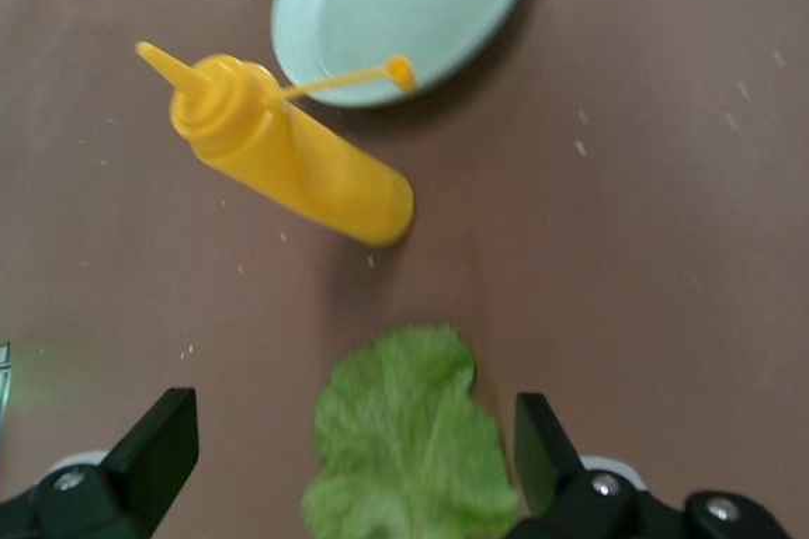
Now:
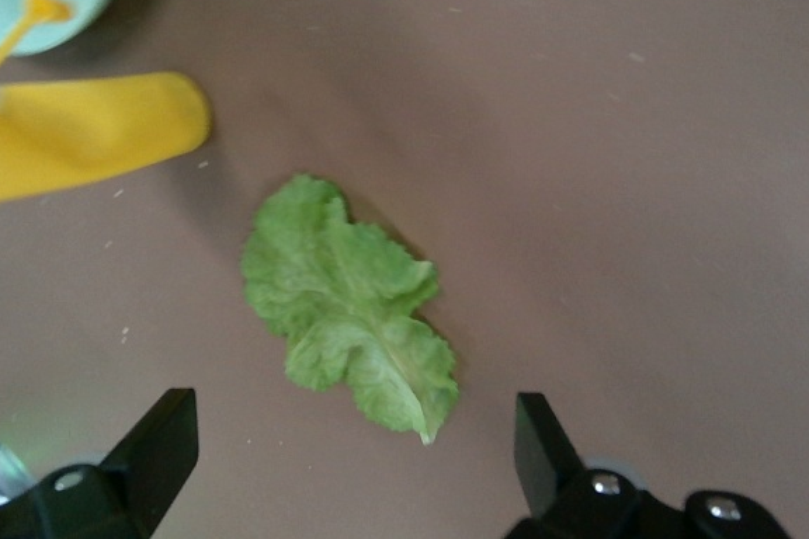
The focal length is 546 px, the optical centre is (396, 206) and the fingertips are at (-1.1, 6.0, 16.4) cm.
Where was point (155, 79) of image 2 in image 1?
[391, 173]
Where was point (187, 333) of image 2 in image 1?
[239, 391]
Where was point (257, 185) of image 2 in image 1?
[403, 309]
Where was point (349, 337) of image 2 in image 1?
[387, 513]
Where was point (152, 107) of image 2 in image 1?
[377, 191]
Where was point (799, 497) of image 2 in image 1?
out of view
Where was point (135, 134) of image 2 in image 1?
[353, 202]
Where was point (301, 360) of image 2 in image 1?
[327, 498]
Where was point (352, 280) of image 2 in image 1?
[432, 458]
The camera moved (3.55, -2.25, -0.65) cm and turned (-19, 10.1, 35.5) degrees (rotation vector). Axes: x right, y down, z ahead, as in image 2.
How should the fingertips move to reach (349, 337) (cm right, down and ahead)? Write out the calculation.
Same point in image 1: (387, 513)
Lens distortion: small
With the camera's turn undone = (387, 513) rotated by (19, -10.1, -35.5) degrees = (411, 297)
Parallax in x = 411 − 349 = 62 px
Pixels from centre = 411 − 396 = 15 px
Depth = (focal length × move right − pixels from centre × move ahead) / parallax = (546 × 3.55 − 15 × (-0.65)) / 62 = (1938.3 − (-9.75)) / 62 = 1948.05 / 62 = 31.4 cm
Right of the camera = (x − centre x) × depth / focal length = (349 − 396) × 31.4 / 546 = -2.7 cm
Down from the camera = (y − centre y) × depth / focal length = (337 − 206) × 31.4 / 546 = 7.5 cm
Offset = (right, down, depth) − fingertips = (-2.7, 7.5, 31.4) − (-1.1, 6.0, 16.4) = (-1.6, 1.5, 15.0) cm
Is that point where the fingertips would close? no
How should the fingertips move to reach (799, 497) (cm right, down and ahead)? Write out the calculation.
Same point in image 1: out of view, so can't triangulate
Estimated depth ≈ 26.1 cm
Right of the camera ≈ 19.5 cm
Down from the camera ≈ 14.1 cm
Offset = (right, down, depth) − fingertips = (19.5, 14.1, 26.1) − (-1.1, 6.0, 16.4) = (20.6, 8.1, 9.7) cm
Is that point where the fingertips would close? no
